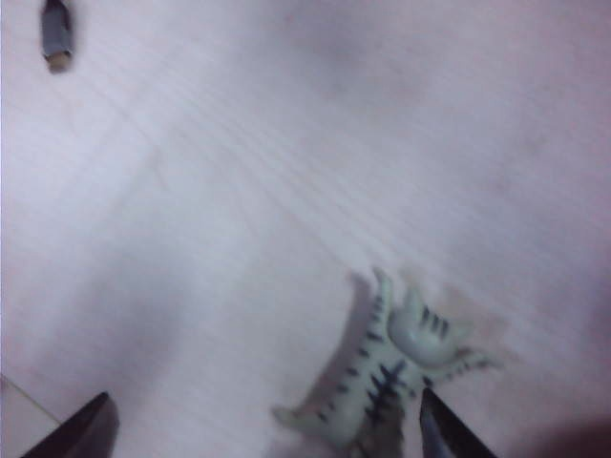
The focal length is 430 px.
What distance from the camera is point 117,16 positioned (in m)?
0.18

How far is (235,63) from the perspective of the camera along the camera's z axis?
166 mm

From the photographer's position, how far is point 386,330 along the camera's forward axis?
115 millimetres

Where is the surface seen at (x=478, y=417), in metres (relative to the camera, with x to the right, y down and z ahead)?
(0.045, 0.051, 0.118)

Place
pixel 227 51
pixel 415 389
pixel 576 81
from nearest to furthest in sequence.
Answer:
pixel 415 389
pixel 576 81
pixel 227 51

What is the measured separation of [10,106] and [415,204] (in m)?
0.17

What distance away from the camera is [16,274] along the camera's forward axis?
154mm

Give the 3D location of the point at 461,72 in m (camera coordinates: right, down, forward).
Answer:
(0.051, -0.053, 0.149)

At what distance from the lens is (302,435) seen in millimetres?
124

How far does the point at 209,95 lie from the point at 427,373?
12.2 centimetres

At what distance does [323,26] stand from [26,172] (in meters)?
0.13

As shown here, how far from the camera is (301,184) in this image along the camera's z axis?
147 millimetres

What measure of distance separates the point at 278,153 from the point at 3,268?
0.11 meters

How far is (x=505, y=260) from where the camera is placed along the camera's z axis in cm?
12.8

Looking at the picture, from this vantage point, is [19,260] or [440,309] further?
[19,260]

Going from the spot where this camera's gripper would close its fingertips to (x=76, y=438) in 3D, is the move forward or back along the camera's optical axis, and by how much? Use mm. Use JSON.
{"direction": "back", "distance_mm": 18}

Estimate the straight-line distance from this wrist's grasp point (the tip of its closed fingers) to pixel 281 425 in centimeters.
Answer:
3.6

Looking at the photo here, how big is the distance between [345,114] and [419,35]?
0.04m

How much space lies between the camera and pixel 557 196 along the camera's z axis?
0.431 ft

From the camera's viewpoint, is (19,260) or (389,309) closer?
(389,309)

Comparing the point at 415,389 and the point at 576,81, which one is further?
the point at 576,81

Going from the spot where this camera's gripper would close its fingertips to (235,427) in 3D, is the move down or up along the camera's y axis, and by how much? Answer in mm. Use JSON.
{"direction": "down", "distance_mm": 21}

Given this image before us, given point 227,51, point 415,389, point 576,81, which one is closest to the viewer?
point 415,389

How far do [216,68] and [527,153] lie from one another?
115 millimetres

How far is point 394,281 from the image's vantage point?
132 millimetres

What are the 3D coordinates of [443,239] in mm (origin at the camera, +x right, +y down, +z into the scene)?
(41, 3, 133)

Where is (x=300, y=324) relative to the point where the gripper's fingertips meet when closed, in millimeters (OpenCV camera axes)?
(6, -7, 37)
